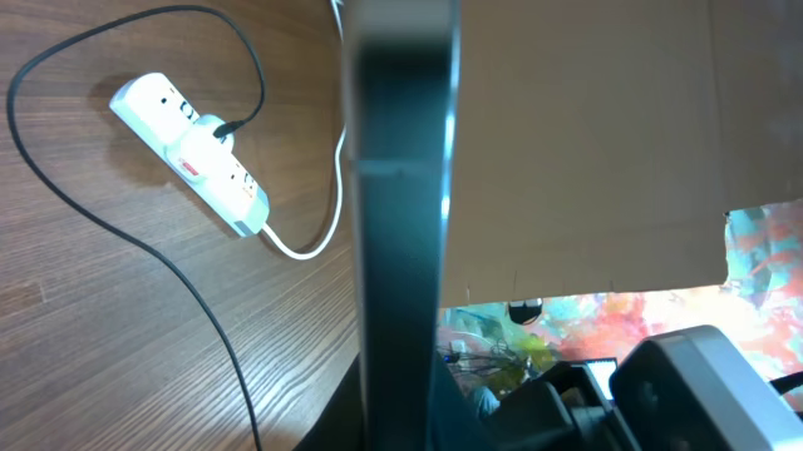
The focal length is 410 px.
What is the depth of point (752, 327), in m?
2.101
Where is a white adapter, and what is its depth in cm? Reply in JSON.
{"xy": [148, 104], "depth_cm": 39.3}
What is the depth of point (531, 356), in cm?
238.5
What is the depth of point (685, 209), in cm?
80.1
